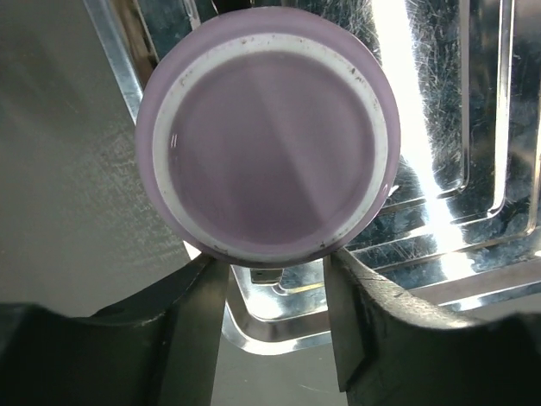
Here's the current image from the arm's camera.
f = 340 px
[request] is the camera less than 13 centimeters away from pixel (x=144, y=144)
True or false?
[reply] True.
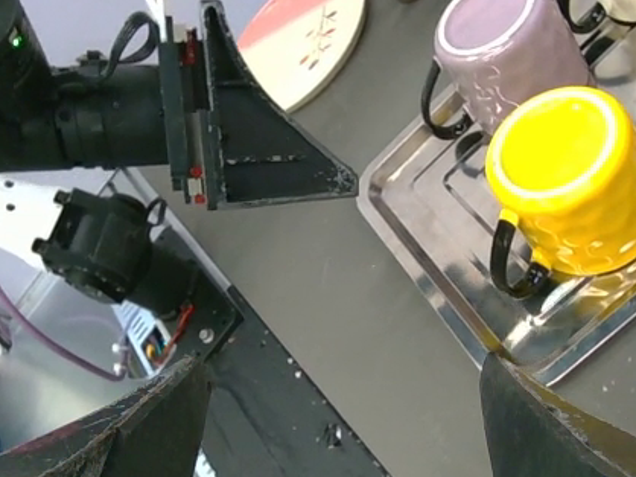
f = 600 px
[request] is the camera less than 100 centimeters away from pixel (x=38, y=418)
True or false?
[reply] True.
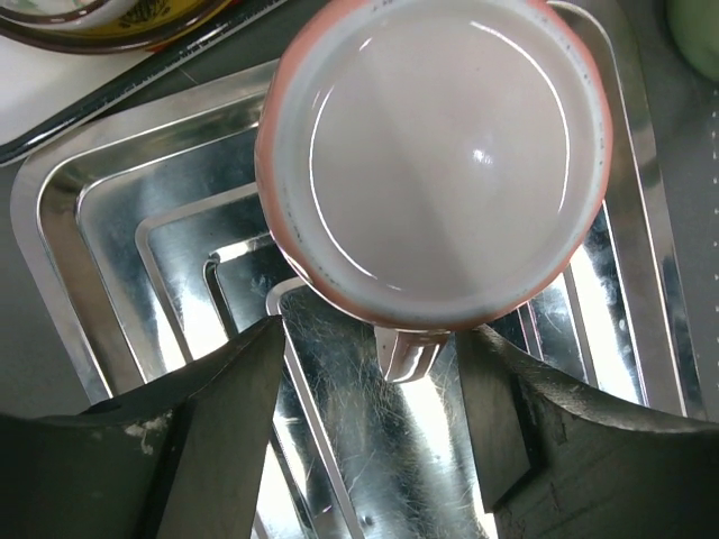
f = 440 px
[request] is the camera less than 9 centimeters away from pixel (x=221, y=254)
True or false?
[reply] False.
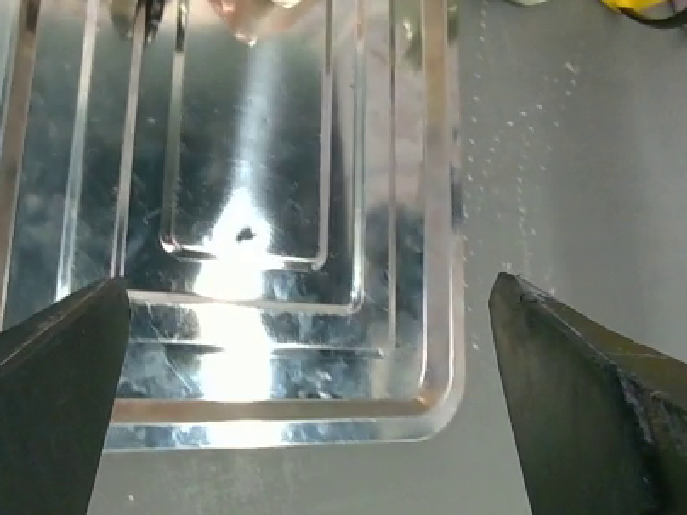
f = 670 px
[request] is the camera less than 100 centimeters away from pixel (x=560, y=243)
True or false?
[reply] True.
